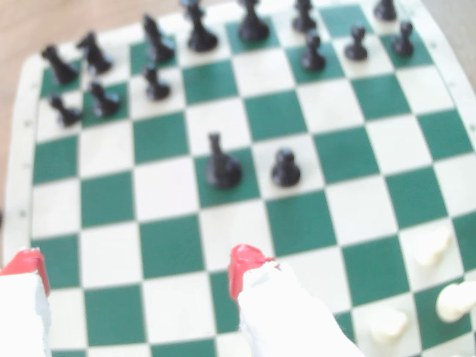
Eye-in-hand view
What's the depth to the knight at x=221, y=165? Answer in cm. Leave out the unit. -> 24.2
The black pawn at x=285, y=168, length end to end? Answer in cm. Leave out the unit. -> 2.1
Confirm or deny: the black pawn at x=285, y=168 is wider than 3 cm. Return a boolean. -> False
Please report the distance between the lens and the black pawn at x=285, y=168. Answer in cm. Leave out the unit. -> 23.7
